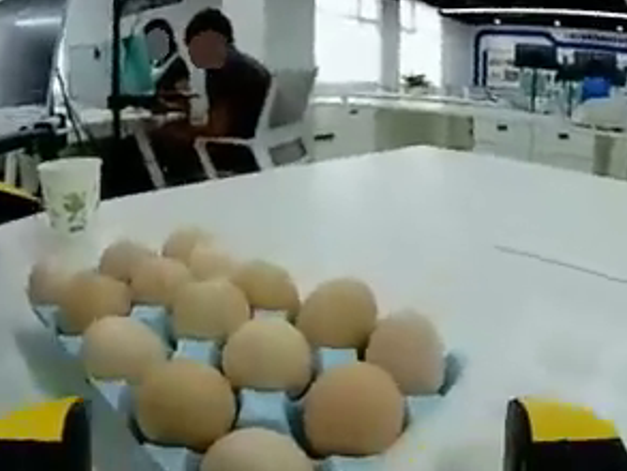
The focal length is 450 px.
How far from the camera would you say pixel [210, 129] is? (Unit: inches)
approx. 80.1 inches
i need the depth for the tray near [165, 465]
(Unit: inches)
approx. 5.6 inches
How far apart, point to point, are pixel [493, 78] and the tray near [165, 465]? (Unit: inches)
approx. 238.8 inches
Length of the straight line joining the cup near [67, 191] and the monitor near [22, 52]? (Unit: inches)
approx. 14.4 inches
In this picture, how far from the camera is the cup near [67, 191]? (Unit: inches)
approx. 16.2 inches
depth of pixel [493, 78]
(Unit: inches)
approx. 208.7 inches
